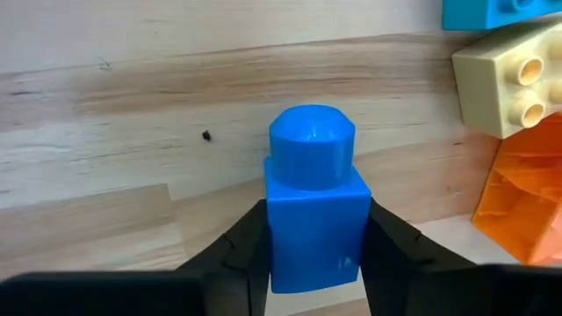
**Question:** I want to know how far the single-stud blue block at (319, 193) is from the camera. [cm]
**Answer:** 7.8 centimetres

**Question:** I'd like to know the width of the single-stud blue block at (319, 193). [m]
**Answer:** 0.028 metres

